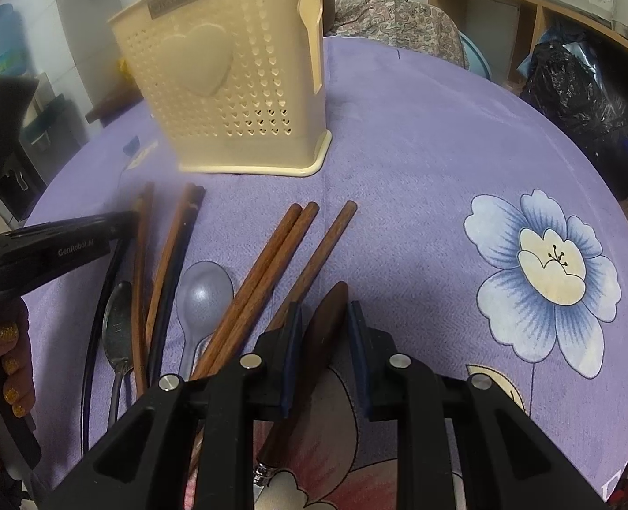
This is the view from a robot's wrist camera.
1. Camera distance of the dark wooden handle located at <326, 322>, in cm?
roughly 12.1 cm
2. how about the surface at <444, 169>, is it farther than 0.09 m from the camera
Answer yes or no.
yes
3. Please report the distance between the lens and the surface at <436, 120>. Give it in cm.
roughly 21.5 cm
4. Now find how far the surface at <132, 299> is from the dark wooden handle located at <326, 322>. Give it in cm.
roughly 11.6 cm
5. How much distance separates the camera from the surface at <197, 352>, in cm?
roughly 12.5 cm
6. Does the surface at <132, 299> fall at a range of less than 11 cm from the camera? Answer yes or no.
no
